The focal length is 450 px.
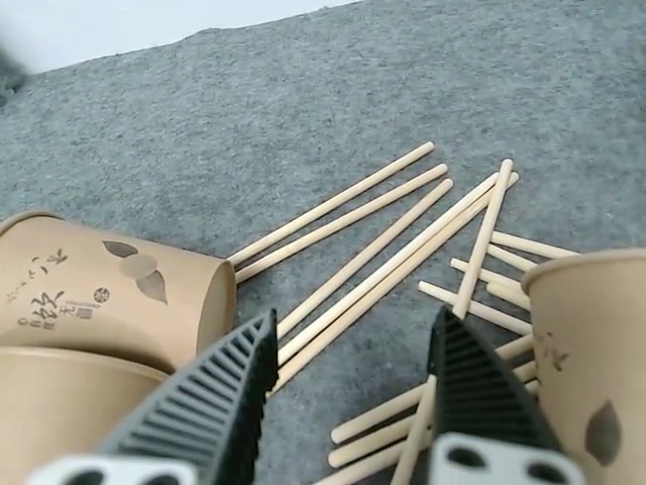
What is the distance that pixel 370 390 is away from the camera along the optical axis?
187mm

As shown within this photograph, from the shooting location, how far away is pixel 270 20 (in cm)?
39.2

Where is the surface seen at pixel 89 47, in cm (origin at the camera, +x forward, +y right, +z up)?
(39.9, -20.3, 17.1)

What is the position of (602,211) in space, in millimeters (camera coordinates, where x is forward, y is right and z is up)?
(218, 133, 16)

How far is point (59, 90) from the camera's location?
1.262ft

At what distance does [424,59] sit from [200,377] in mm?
287

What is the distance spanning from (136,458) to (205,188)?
0.717ft

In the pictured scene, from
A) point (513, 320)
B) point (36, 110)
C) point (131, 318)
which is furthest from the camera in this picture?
point (36, 110)

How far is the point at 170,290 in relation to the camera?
17.1 cm

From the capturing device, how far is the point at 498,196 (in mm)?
231

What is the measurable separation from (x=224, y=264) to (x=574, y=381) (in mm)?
130

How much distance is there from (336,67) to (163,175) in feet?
0.48

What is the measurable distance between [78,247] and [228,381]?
4.40 inches

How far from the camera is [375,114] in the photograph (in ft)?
0.96

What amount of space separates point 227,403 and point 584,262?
9.5 cm

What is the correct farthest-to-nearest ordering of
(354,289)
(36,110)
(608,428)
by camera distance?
(36,110)
(354,289)
(608,428)

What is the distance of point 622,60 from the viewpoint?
28.0cm

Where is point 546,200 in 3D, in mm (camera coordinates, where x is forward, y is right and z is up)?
(227, 112, 22)

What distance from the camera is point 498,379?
9.7cm

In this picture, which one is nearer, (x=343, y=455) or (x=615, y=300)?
(x=615, y=300)

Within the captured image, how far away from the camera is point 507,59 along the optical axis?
0.30 metres

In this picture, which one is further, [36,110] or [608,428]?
[36,110]

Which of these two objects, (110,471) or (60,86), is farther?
(60,86)
